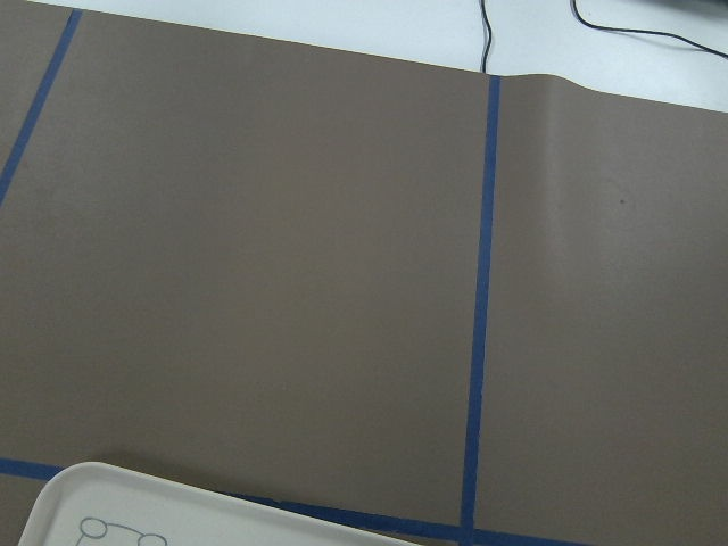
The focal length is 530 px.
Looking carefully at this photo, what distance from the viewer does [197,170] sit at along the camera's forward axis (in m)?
0.452

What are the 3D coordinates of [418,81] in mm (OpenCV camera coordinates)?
(50, -183, 497)

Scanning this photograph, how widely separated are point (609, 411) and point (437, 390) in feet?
0.436

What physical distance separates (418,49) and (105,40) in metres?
0.344

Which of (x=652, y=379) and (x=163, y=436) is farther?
(x=652, y=379)

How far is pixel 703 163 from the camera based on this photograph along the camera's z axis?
1.592 ft

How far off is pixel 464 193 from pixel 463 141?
0.053 meters

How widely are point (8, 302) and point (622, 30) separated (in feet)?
2.421

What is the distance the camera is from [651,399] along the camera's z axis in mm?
409

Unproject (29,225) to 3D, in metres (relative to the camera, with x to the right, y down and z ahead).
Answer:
(-0.271, -0.041, 0.426)

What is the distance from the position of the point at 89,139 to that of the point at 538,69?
50.2cm

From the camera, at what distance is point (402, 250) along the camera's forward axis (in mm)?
439

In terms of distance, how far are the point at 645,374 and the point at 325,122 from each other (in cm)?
34.0

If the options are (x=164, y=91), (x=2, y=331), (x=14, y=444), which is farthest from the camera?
(x=164, y=91)

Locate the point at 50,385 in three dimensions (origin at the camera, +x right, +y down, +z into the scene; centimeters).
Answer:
(-23.0, 8.0, 38.6)

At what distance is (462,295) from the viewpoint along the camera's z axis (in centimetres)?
42.9

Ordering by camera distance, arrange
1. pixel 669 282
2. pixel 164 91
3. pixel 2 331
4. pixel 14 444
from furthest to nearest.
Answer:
1. pixel 164 91
2. pixel 669 282
3. pixel 2 331
4. pixel 14 444

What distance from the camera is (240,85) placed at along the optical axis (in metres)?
0.483

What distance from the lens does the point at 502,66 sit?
2.095 ft

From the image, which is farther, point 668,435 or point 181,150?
point 181,150

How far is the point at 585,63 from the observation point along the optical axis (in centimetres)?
64.9

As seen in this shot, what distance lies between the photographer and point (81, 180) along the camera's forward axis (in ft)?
1.450

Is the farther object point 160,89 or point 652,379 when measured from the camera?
point 160,89
